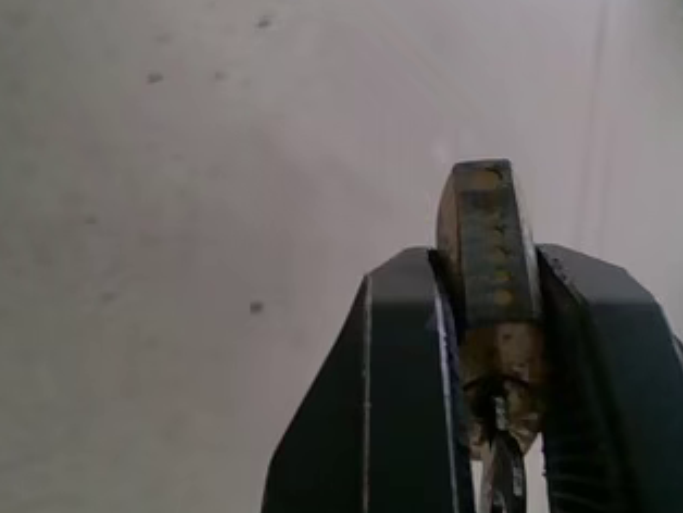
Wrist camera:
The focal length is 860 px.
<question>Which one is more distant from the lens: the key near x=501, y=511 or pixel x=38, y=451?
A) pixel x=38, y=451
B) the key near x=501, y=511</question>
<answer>A</answer>
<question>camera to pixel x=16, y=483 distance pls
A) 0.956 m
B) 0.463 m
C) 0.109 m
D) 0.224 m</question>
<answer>C</answer>
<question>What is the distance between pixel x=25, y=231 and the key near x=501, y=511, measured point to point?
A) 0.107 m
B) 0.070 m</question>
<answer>B</answer>
